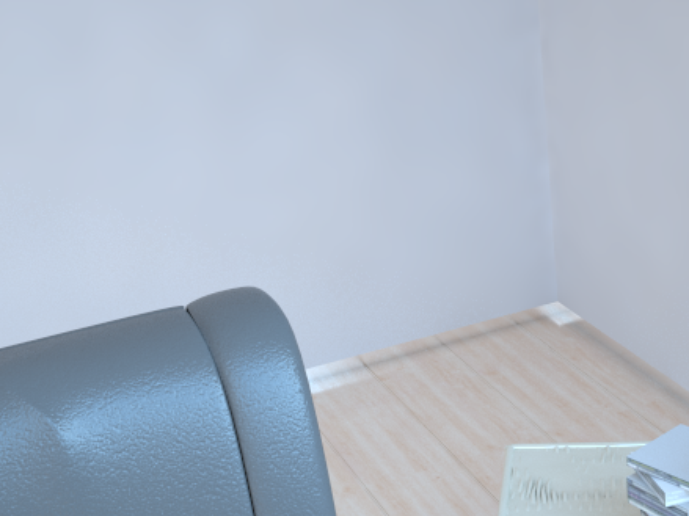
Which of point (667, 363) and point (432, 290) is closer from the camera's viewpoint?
point (667, 363)

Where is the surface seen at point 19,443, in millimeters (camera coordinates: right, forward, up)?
(-281, 1207, -161)

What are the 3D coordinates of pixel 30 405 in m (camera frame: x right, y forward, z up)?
(-0.27, 1.22, -0.13)

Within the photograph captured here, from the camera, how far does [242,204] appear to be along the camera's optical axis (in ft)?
12.4

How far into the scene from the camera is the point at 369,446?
3607 millimetres

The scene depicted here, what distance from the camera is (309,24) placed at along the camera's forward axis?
3682mm

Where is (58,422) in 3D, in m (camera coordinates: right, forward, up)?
(-0.25, 1.21, -0.14)

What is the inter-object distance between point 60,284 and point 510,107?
135 centimetres

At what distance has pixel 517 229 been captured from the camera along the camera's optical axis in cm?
409

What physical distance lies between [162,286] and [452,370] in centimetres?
86

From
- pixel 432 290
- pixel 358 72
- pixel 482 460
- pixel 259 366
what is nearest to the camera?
pixel 259 366

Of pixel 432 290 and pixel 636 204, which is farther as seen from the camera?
pixel 432 290

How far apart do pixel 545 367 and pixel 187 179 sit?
113cm

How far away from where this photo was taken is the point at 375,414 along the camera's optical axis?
148 inches

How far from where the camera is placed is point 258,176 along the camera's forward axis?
376 centimetres

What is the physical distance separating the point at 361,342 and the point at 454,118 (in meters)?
0.70

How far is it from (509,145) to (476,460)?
39.2 inches

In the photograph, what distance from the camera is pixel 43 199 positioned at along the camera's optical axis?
11.7 ft

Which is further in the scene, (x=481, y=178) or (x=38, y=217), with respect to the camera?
(x=481, y=178)

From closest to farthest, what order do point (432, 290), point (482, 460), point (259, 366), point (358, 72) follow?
point (259, 366) → point (482, 460) → point (358, 72) → point (432, 290)

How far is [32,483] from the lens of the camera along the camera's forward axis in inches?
47.5

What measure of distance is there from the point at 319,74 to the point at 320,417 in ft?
3.04

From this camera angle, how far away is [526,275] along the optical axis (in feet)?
13.6
